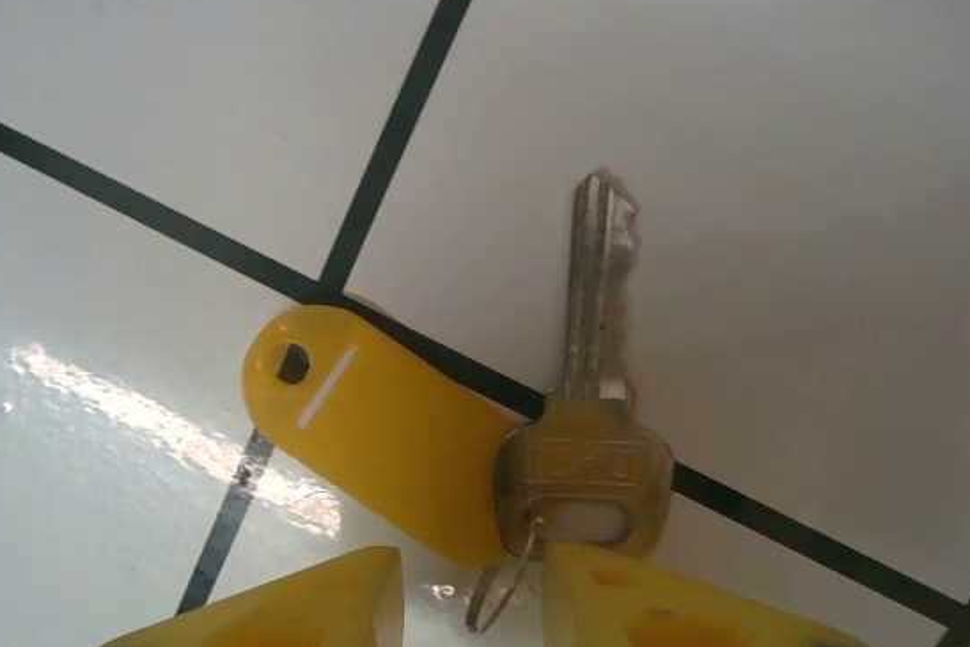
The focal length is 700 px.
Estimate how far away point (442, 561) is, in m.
0.103
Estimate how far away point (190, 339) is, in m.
0.102
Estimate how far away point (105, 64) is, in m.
0.097
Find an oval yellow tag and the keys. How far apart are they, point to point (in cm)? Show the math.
Oval yellow tag: at (366, 436), depth ~ 9.9 cm
Keys: at (586, 422), depth ~ 9.5 cm
Offset in the image plane ~ 3.0 cm
Depth offset = 9.9 - 9.5 = 0.4 cm
Total distance = sqrt(offset in the image plane**2 + depth offset**2) = sqrt(3.0**2 + 0.4**2) = 3.0 cm
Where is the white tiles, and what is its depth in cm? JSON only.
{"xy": [813, 85], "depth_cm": 8.5}
